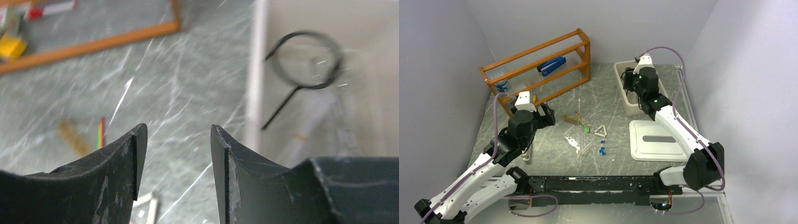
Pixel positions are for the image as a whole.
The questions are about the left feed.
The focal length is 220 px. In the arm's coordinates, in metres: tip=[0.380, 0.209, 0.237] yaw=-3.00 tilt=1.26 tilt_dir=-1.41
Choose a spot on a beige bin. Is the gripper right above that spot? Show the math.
Beige bin: pixel (255, 72)
Spot straight below the gripper: (196, 165)
Offset right in the image ≈ 0.075 m
Offset up in the image ≈ 0.084 m
Image right, in the arm's axes = (cos(yaw), sin(yaw)) = (cos(-3.00), sin(-3.00)) = (-0.990, -0.141)
Image up, in the arm's axes = (-sin(yaw), cos(yaw)) = (0.141, -0.990)
Move = offset right * image right + offset up * image up = 0.075 * (-0.990, -0.141) + 0.084 * (0.141, -0.990) = (-0.062, -0.094) m
Goal = tip + move = (0.380, 0.209) + (-0.062, -0.094) = (0.318, 0.115) m
Distance to move = sqrt((-0.062)^2 + (-0.094)^2) = 0.113 m
Lined up (within 0.02 m)? 0.113 >= 0.02, so no
